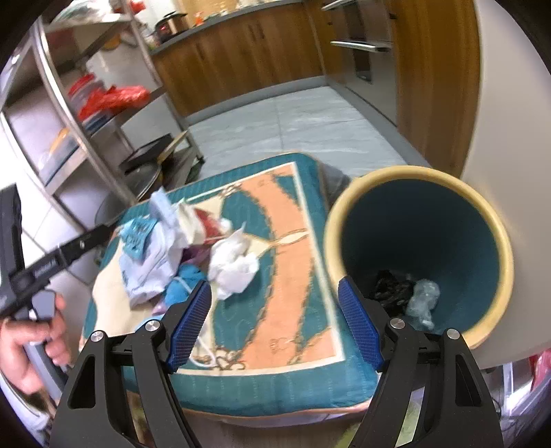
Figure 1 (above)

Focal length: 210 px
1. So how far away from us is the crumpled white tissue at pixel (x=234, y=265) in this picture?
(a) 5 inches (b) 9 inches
b
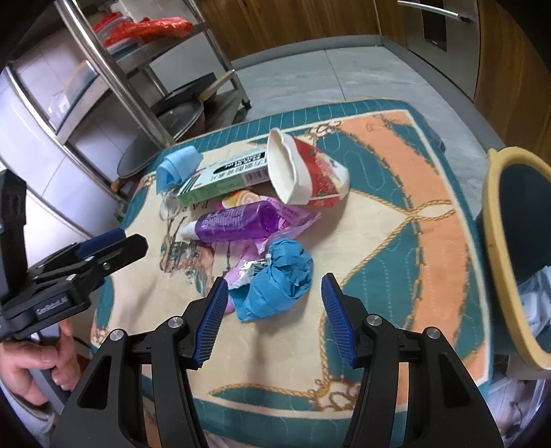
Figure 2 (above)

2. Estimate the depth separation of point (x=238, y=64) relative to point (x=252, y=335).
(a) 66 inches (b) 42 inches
b
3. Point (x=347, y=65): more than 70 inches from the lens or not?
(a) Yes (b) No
b
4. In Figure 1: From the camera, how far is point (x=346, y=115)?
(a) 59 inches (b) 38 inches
b
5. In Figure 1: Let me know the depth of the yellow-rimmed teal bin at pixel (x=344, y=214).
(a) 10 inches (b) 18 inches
a
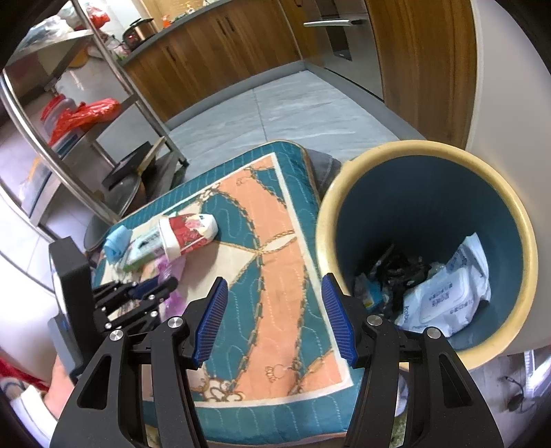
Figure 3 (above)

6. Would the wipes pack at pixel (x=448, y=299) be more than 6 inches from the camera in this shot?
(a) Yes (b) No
a
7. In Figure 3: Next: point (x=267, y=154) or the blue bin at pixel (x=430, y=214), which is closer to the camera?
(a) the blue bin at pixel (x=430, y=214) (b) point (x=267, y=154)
a
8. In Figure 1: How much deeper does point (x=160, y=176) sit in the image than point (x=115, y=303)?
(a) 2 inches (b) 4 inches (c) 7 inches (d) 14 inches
d
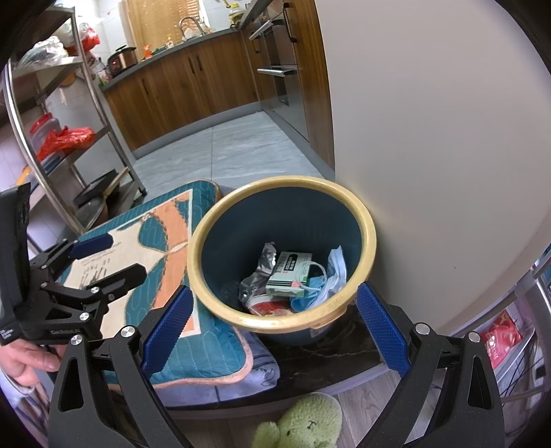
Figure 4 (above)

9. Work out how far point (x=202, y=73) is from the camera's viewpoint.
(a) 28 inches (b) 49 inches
b
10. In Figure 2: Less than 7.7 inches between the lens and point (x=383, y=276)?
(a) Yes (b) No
a
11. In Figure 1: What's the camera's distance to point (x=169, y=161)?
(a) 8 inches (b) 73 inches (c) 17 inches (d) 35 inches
d
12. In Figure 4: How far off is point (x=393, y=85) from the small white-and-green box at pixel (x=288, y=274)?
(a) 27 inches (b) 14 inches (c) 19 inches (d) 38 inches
b
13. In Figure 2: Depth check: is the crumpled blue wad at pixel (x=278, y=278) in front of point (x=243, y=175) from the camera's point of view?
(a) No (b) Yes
b
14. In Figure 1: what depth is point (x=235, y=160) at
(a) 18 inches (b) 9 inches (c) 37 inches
c
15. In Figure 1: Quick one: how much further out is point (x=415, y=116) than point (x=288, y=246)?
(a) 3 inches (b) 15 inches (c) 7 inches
c
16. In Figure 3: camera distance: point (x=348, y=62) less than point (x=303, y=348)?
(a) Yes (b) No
b
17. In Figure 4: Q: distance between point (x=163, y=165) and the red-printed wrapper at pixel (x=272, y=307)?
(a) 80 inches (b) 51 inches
b
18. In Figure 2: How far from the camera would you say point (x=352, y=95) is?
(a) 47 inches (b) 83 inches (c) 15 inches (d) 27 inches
d
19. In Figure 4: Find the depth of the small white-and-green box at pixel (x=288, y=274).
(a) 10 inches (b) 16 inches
b
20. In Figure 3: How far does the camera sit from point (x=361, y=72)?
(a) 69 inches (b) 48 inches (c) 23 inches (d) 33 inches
c
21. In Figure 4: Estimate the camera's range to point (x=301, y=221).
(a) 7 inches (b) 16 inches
b
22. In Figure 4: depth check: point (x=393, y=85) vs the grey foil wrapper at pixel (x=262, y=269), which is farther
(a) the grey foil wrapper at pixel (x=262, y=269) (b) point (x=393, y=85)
a
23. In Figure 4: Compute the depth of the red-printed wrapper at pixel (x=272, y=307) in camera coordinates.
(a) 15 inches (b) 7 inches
a
